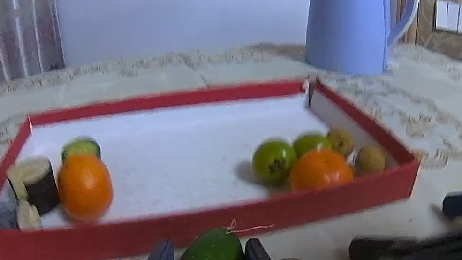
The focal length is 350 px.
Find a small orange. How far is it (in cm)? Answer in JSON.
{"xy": [318, 169], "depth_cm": 22.4}
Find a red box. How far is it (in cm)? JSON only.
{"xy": [242, 112], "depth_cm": 37.4}
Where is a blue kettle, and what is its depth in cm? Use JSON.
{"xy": [349, 31], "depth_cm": 51.5}
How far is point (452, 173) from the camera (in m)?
0.270
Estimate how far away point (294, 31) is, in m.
1.113
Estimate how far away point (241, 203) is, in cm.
19.6
